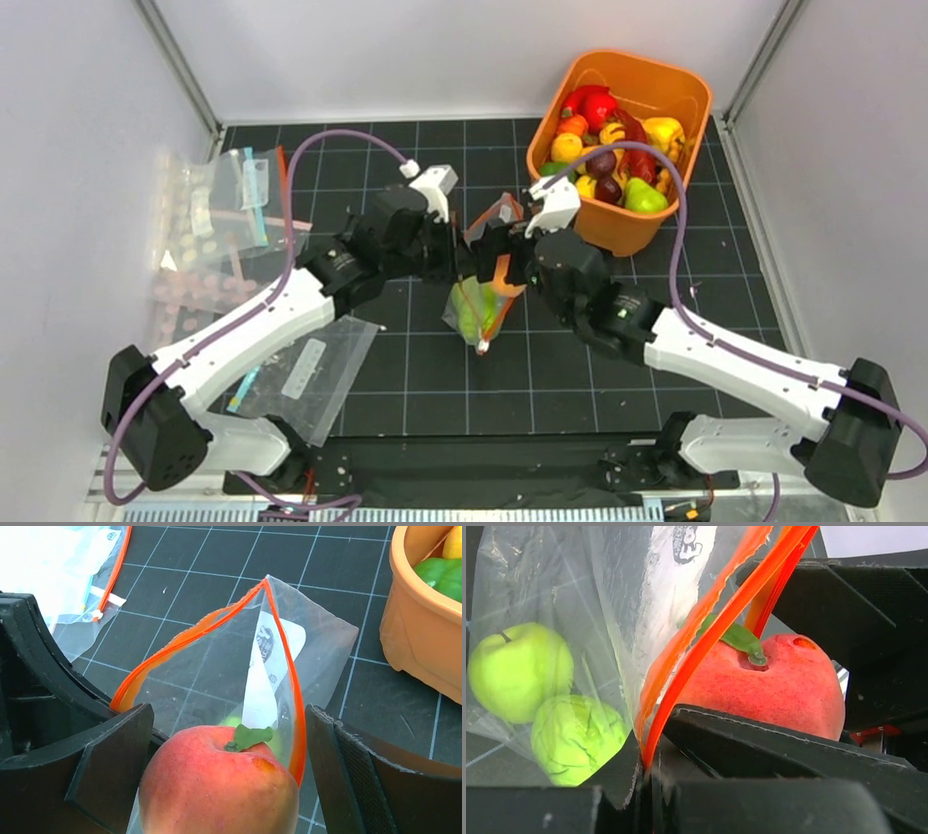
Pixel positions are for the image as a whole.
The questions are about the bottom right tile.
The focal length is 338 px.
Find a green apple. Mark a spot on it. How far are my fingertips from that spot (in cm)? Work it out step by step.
Where the fingertips would meet: at (650, 727), depth ≈ 14.9 cm
Green apple: at (520, 670), depth ≈ 28.8 cm
Ahead = object depth - fingertip depth = 28.8 - 14.9 = 13.9 cm
Right of the fingertips ≈ -11.5 cm
Down from the fingertips ≈ -3.3 cm
Total distance = √(ahead² + right² + down²) = √(13.9² + (-11.5)² + (-3.3)²) = 18.3 cm
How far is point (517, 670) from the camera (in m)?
0.288
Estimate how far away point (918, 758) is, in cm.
13.8
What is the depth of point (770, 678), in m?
0.124
